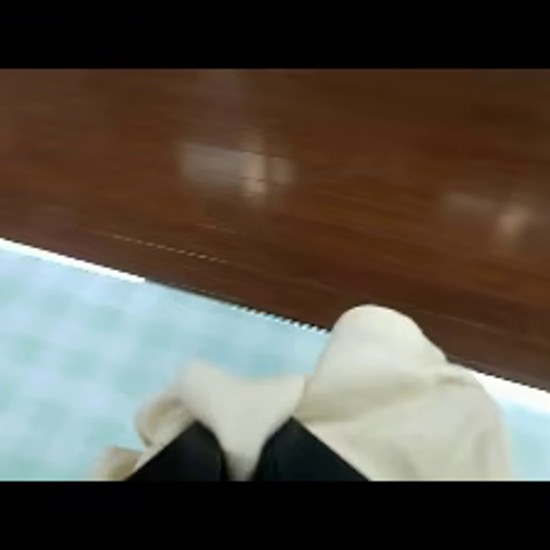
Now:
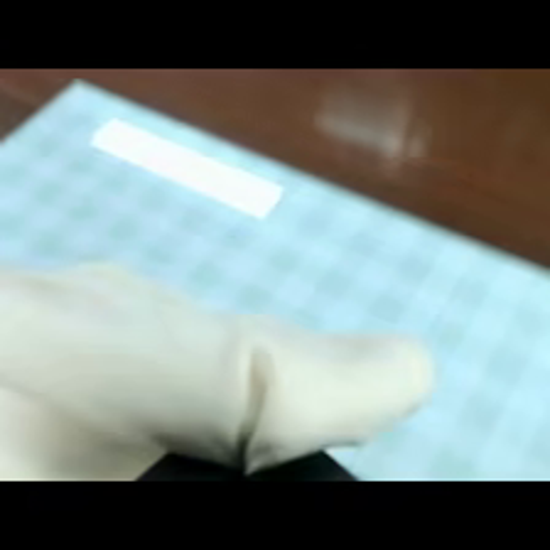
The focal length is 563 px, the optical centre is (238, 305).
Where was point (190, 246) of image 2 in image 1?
[34, 389]
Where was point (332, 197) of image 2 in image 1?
[183, 306]
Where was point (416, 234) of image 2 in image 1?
[273, 332]
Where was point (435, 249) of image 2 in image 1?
[295, 345]
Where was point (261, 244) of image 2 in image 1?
[113, 372]
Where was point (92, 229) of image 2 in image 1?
out of view
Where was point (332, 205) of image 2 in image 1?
[184, 314]
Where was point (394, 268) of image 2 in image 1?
[256, 374]
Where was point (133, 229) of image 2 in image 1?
out of view
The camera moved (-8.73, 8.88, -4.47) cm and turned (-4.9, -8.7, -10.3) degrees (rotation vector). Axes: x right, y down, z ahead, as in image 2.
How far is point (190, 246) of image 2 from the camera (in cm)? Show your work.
Match in image 1: (34, 389)
Lens distortion: small
Without the rotation = (34, 389) rotated by (4.9, 8.7, 10.3) degrees = (120, 310)
Parallax in x = 120 - 190 = -70 px
Pixels from centre = 120 - 238 = -118 px
Depth = (focal length × move right - pixels from centre × move ahead) / parallax = (563 × (-8.73) - (-118) × (-4.47)) / (-70) = (-4914.99 - 527.46) / (-70) = -5442.45 / (-70) = 77.7 cm
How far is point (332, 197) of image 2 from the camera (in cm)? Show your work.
Match in image 1: (183, 306)
Lens distortion: small
Without the rotation = (183, 306) rotated by (4.9, 8.7, 10.3) degrees = (273, 256)
Parallax in x = 273 - 332 = -59 px
Pixels from centre = 273 - 238 = 35 px
Depth = (focal length × move right - pixels from centre × move ahead) / parallax = (563 × (-8.73) - 35 × (-4.47)) / (-59) = (-4914.99 - (-156.45)) / (-59) = -4758.54 / (-59) = 80.7 cm
